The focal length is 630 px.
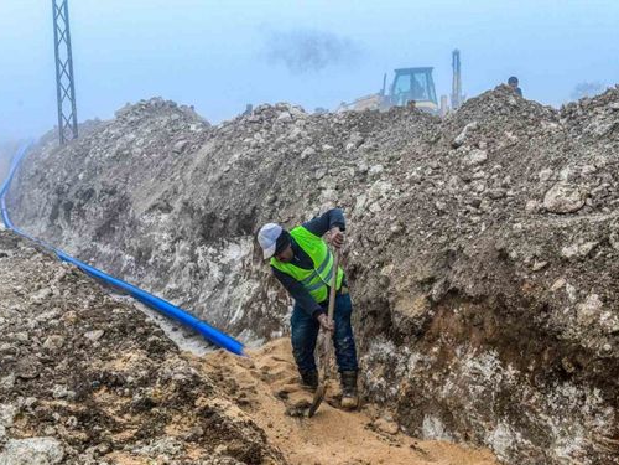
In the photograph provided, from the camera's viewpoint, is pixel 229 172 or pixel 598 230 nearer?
pixel 598 230

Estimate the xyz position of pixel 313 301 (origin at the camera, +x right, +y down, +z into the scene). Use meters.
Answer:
(0.03, 0.51, 4.61)

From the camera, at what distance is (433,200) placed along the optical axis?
5412 mm

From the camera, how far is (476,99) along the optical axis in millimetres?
6628

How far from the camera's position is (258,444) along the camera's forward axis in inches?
142

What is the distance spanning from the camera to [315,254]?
4.73 metres

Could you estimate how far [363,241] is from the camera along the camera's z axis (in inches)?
226

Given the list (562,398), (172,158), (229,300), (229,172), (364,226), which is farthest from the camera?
(172,158)

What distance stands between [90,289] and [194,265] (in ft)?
8.85

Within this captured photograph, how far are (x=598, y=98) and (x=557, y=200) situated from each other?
5.71 feet

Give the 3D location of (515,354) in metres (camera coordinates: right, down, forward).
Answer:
(1.33, 0.78, 4.01)

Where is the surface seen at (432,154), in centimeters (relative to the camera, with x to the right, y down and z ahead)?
(124, -78, 629)

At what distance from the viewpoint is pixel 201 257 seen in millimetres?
8412

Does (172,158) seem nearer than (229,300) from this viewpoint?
No

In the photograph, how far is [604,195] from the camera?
4.44m

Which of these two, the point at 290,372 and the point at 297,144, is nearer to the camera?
the point at 290,372

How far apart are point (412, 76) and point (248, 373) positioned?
13501mm

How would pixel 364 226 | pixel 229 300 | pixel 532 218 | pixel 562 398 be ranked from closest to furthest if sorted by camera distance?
pixel 562 398, pixel 532 218, pixel 364 226, pixel 229 300

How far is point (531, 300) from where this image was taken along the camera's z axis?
4.05 metres

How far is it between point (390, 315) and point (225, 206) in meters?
4.02

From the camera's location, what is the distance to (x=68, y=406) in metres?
3.74

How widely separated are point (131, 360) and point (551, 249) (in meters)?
2.94

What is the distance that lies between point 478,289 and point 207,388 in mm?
1963
